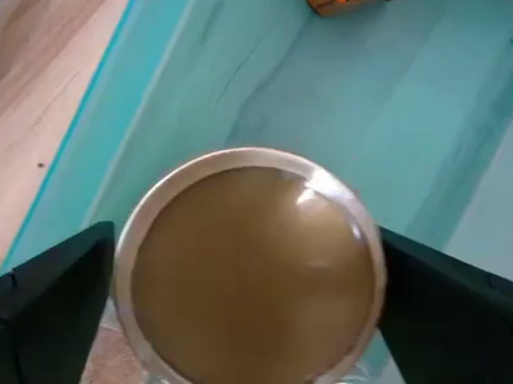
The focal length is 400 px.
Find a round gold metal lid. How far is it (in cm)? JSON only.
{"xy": [249, 273], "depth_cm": 8.5}
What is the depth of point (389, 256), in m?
0.089
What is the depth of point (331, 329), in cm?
8.4
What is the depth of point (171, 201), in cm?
8.5
